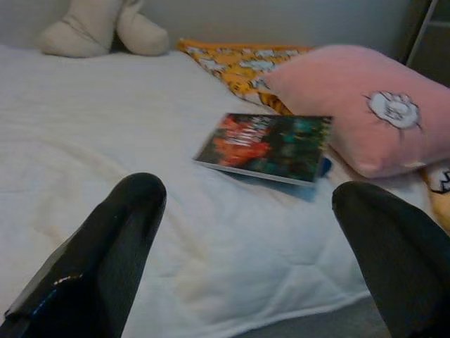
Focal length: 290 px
- Which one's further back, the cream plush toy or the pink pillow? Tell me briefly.
- Looks like the cream plush toy.
- the book how wide
Tell me briefly.
- About 20.2 cm.
